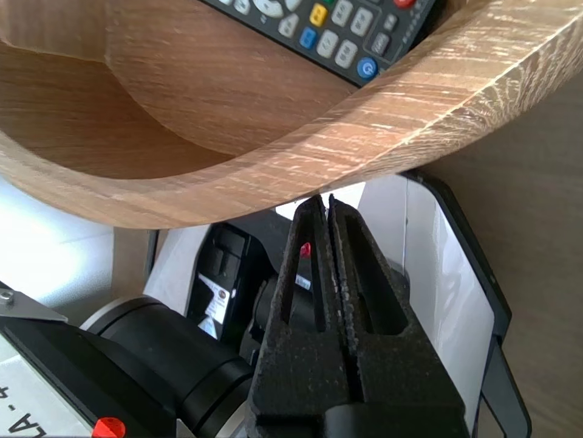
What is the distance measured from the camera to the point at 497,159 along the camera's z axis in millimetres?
644

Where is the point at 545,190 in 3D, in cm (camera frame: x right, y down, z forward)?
(40.0, -4.4, 61.4)

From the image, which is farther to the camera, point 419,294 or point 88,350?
point 419,294

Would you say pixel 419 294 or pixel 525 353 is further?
pixel 525 353

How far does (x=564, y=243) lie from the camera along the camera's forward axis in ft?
2.014

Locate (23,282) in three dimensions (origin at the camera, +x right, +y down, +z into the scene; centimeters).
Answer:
(-70.1, 16.7, 100.1)

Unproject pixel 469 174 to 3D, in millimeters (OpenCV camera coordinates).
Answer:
(305, -75, 670)

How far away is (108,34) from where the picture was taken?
0.272 meters

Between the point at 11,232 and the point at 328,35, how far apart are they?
1.036m

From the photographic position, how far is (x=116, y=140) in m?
0.224

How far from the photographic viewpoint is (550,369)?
0.655m

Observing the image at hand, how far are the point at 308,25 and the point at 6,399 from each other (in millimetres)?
278

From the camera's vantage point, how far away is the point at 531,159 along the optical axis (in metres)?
0.617

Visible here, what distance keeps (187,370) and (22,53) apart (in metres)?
0.257

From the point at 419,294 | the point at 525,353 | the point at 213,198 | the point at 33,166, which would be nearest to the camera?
the point at 213,198

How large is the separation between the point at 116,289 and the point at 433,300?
1.033 meters

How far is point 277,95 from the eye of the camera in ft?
0.709

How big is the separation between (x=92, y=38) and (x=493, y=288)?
1.563ft

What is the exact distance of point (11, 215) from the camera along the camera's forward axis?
3.043ft

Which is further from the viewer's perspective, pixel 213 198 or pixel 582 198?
pixel 582 198

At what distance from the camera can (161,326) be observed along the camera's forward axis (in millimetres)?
359

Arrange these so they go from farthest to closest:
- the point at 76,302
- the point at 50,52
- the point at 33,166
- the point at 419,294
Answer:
the point at 76,302 > the point at 419,294 > the point at 50,52 > the point at 33,166

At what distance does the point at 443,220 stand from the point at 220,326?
423 millimetres
